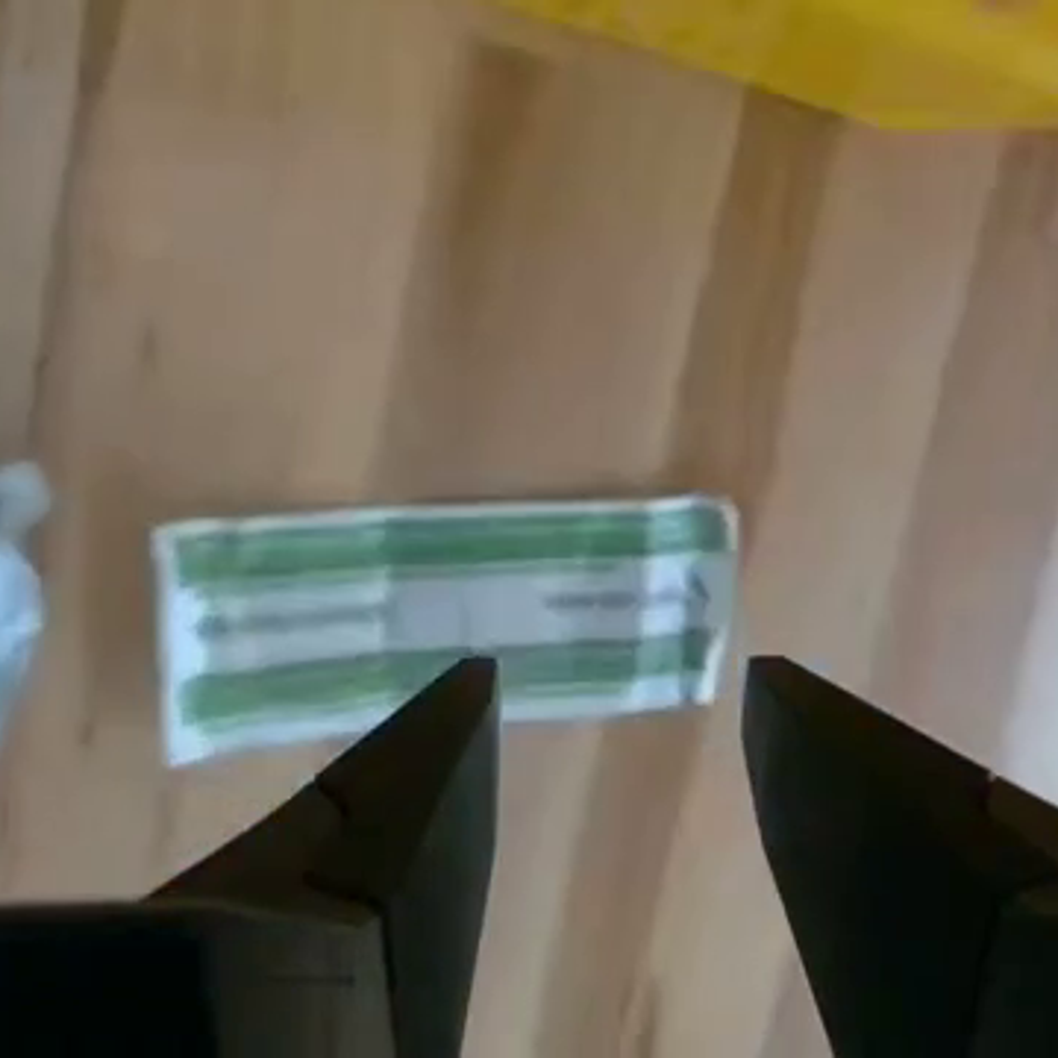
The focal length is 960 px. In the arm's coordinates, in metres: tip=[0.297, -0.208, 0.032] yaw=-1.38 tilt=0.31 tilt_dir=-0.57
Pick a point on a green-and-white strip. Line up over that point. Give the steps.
Green-and-white strip: pixel (442, 624)
Where the gripper would land: (554, 614)
Error right in the image ≈ -0.017 m
Error up in the image ≈ -0.001 m
Image right, in the arm's axes = (cos(yaw), sin(yaw)) = (cos(-1.38), sin(-1.38)) = (0.190, -0.982)
Image up, in the arm's axes = (-sin(yaw), cos(yaw)) = (0.982, 0.190)
Move = error right × image right + error up × image up = -0.017 × (0.190, -0.982) + (-0.001) × (0.982, 0.190) = (-0.004, 0.017) m
Goal = tip + move = (0.297, -0.208) + (-0.004, 0.017) = (0.293, -0.191) m
Distance to move = √((-0.004)² + 0.017²) = 0.017 m
Lined up before moving (within 0.02 m)? 0.017 < 0.02, so yes
